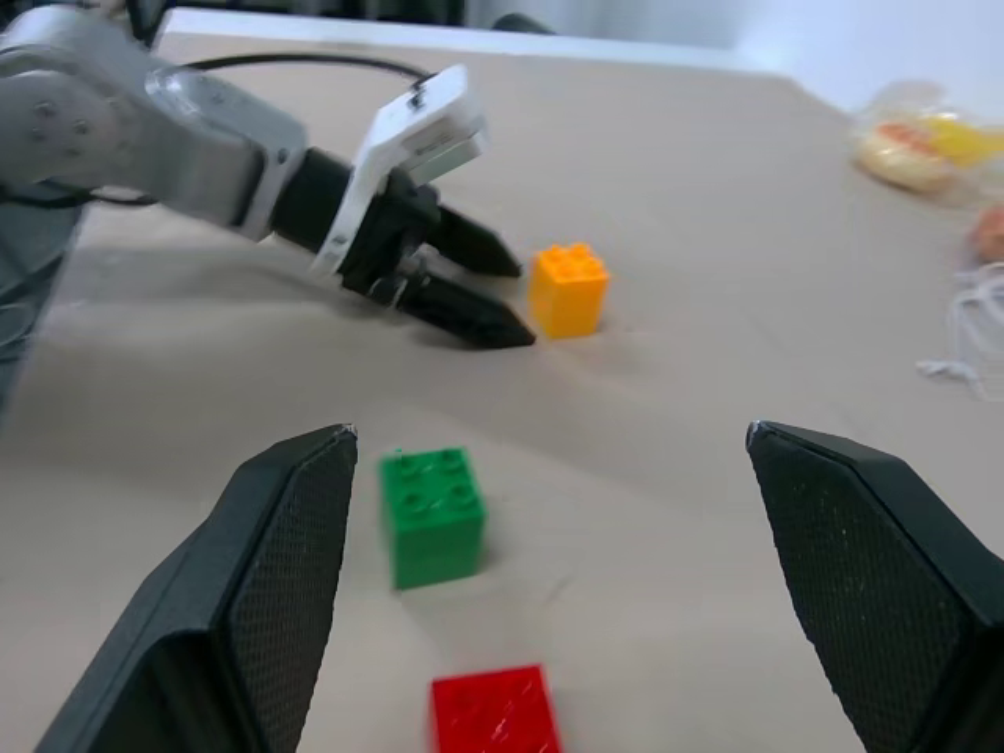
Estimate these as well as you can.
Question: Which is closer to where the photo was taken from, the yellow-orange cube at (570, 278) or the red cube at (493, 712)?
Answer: red cube

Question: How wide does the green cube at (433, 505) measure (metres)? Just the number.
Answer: 0.034

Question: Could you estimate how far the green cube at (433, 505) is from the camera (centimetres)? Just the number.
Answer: 21.1

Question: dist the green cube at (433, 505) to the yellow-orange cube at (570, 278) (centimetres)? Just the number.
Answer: 15.7

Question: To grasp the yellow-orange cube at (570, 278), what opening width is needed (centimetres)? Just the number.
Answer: 4.2

